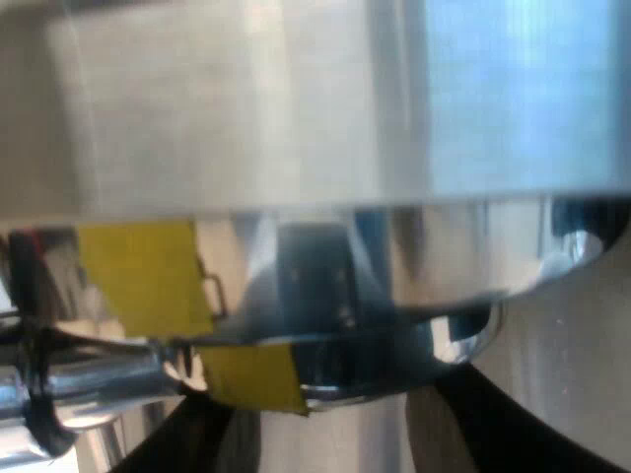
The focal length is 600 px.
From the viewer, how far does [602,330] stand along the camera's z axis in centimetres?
16.1

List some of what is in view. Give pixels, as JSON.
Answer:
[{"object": "stainless-steel espresso machine", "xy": [246, 108]}]

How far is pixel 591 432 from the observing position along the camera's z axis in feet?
0.558

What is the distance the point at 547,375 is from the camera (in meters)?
0.168
